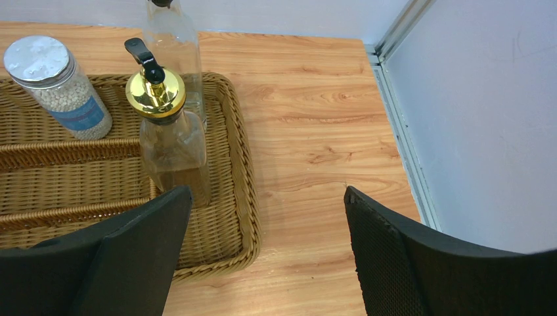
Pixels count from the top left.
> which one is more distant the gold-spouted cruet at [167, 125] or the spot at pixel [294, 202]
The spot at pixel [294, 202]
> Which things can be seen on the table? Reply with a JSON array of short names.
["woven basket", "bottle with gold top", "clear bottle", "lidded jar"]
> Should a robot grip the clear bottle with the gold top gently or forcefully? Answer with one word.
Gently
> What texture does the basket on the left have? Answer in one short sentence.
The basket has a woven, wicker-like texture.
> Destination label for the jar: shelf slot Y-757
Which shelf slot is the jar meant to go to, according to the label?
Slot Y-757
